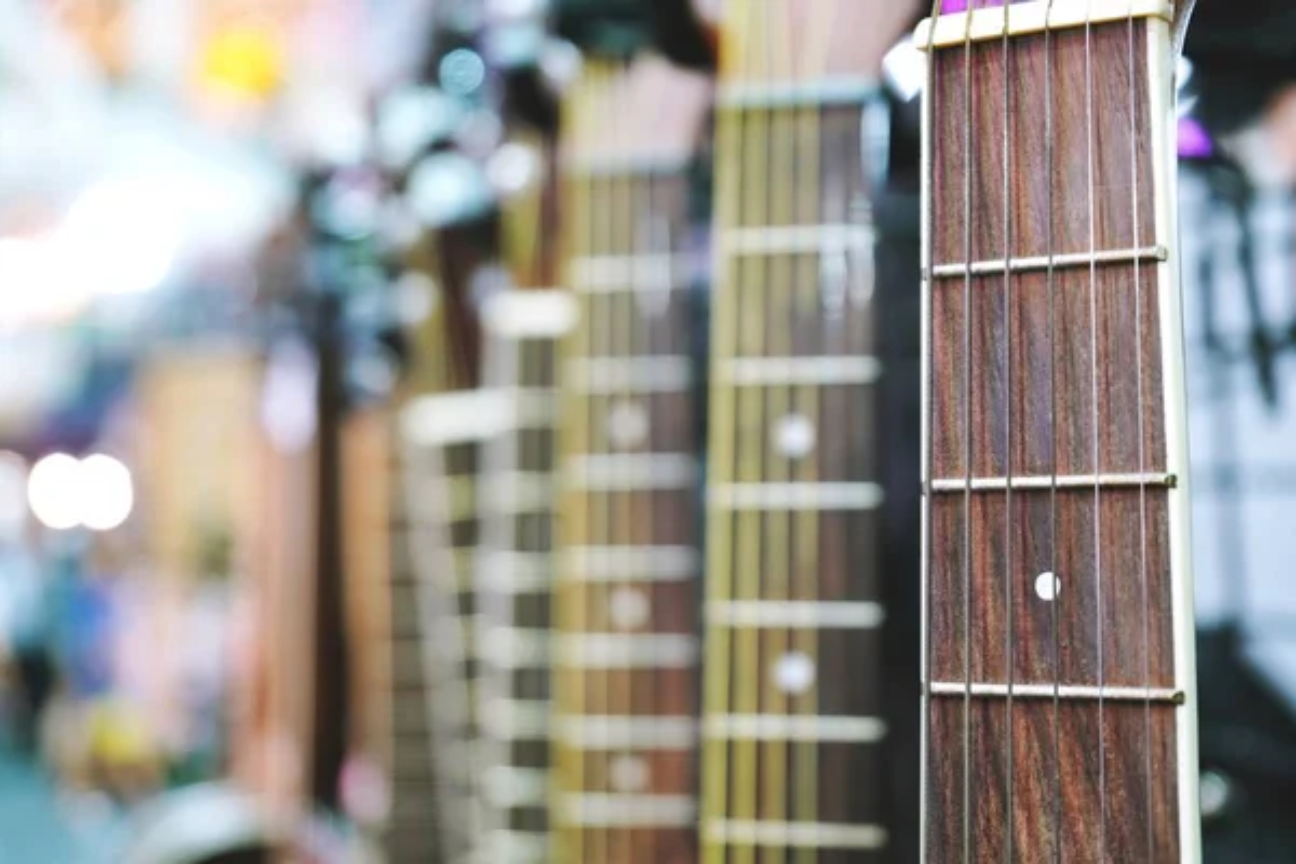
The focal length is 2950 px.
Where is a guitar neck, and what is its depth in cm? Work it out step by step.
Position in the image: (793, 480)
Opposite edges: (793, 85), (793, 849)
Span in pixels = 849 − 85 = 764 px
True span ≈ 18.3 cm
Distance from the camera = focal length × true span ÷ span in pixels = 2950 × 18.3 ÷ 764 = 70.7 cm
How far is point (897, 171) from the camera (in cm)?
70.2
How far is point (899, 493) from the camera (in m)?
0.708
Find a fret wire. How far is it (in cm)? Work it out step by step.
Position in the image: (1059, 692)
Opposite edges: (927, 687), (1182, 696)
Span in pixels = √((1182 − 927)² + (696 − 687)²) = 255 px
True span ≈ 4.8 cm
Distance from the camera = focal length × true span ÷ span in pixels = 2950 × 4.8 ÷ 255 = 55.5 cm
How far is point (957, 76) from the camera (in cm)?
57.5
